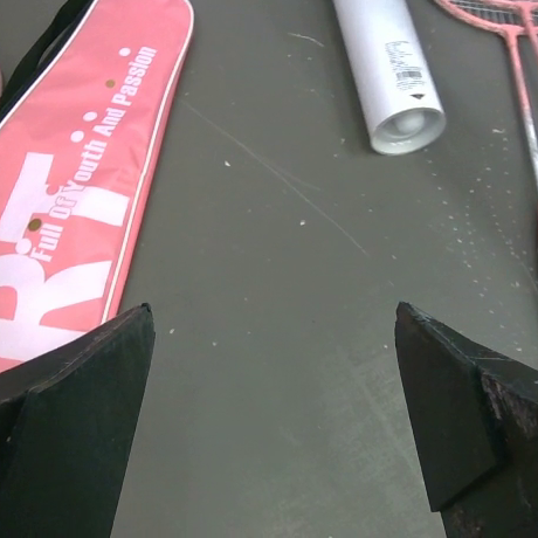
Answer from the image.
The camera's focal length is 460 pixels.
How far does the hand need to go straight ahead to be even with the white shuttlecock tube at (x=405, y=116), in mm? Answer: 285 mm
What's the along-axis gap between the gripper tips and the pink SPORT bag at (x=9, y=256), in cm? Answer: 14.5 cm
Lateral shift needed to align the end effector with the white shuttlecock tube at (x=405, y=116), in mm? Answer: 120 mm right
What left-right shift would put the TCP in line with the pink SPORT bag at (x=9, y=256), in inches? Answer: 8.0 in left
